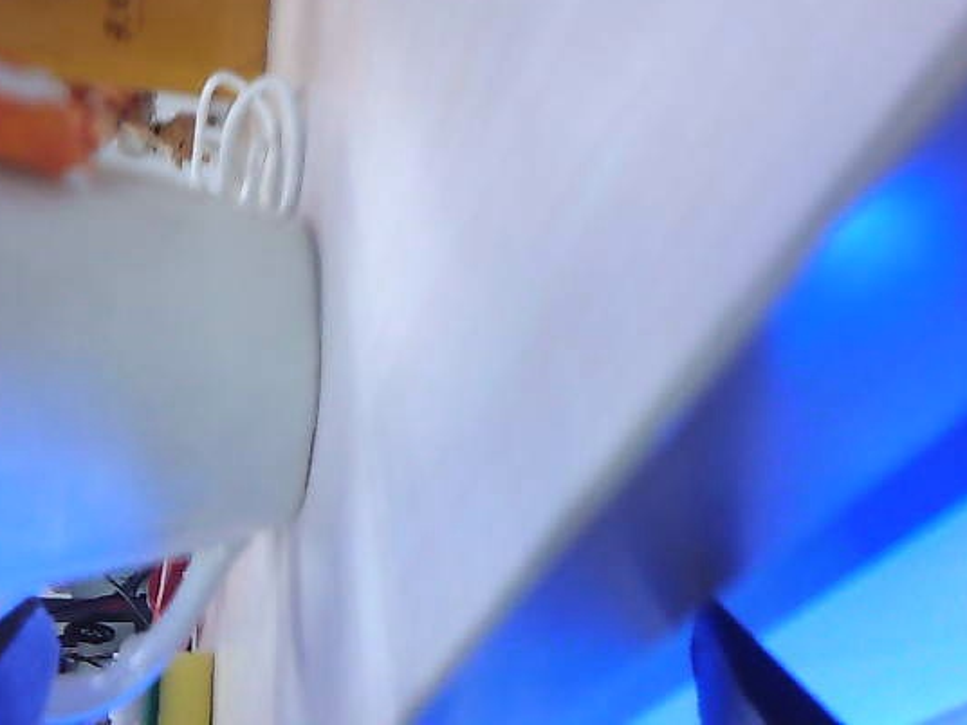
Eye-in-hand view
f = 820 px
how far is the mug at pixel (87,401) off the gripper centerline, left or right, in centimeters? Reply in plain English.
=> The horizontal offset in the image from the tool tip to the mug at pixel (87,401) is 5.8 centimeters left.
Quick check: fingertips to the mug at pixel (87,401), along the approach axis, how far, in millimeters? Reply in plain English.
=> Measured along the approach axis, the fingertips are short of the mug at pixel (87,401) by 54 millimeters.
